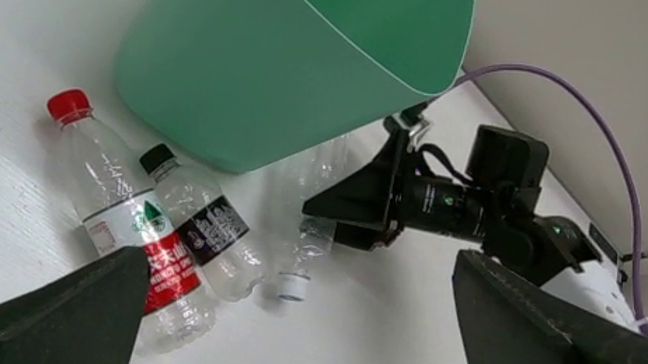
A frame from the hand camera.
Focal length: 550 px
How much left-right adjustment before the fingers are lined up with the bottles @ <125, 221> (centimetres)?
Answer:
14.6 cm to the left, approximately.
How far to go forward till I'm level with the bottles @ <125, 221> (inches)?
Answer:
Looks like 6.9 in.
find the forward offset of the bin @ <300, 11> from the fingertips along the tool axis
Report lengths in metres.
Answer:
Approx. 0.213 m.
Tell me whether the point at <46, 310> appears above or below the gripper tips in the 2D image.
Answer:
In the 2D image, the point at <46, 310> is below the gripper tips.
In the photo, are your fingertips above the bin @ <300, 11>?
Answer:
No.
